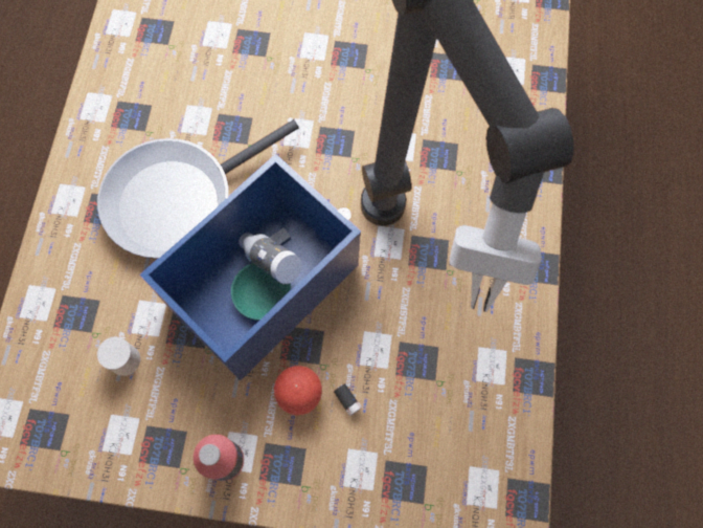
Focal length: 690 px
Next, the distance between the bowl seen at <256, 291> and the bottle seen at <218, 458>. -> 0.33 metres or so.
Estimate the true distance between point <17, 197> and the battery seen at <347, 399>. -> ~1.53 metres
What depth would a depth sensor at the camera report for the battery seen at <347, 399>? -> 1.18 metres or so.
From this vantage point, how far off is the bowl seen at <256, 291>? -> The bowl seen at <256, 291> sits about 1.26 metres away.
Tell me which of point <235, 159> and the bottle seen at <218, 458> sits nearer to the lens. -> The bottle seen at <218, 458> sits closer.
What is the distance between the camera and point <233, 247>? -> Point <233, 247> sits about 1.29 metres away.
